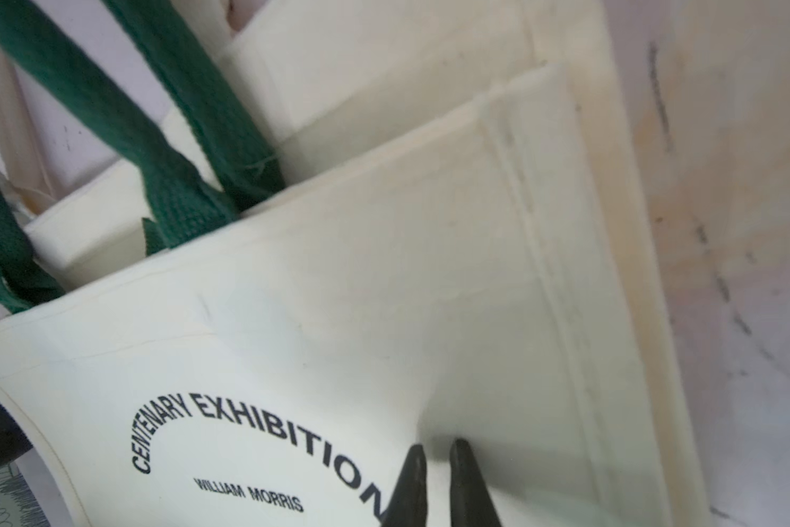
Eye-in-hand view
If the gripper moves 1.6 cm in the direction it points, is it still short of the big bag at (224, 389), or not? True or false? True
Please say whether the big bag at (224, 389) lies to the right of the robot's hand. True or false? False
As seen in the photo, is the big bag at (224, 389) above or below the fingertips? Above
